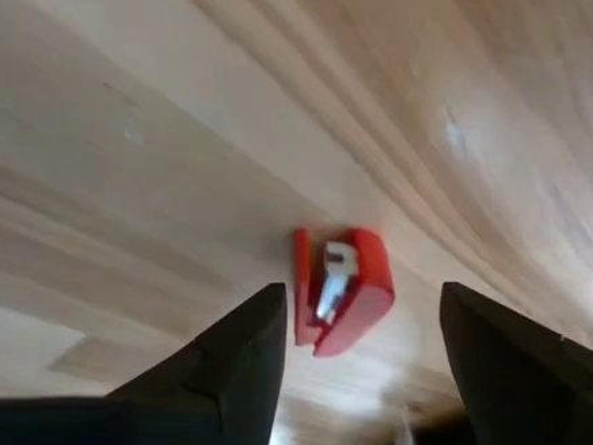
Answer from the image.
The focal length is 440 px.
### Estimate how far from the lens the surface at (x=156, y=61) is. Answer in metres.
0.080 meters

### How far away from the viewer does the surface at (x=299, y=217) sit (metres)?
0.114 meters

### Checking: how far is the surface at (x=567, y=115) from the surface at (x=565, y=323) (metres)?
0.118 meters

### Guess how far the surface at (x=137, y=278) is from the lens. Answer in metres.
0.129 meters

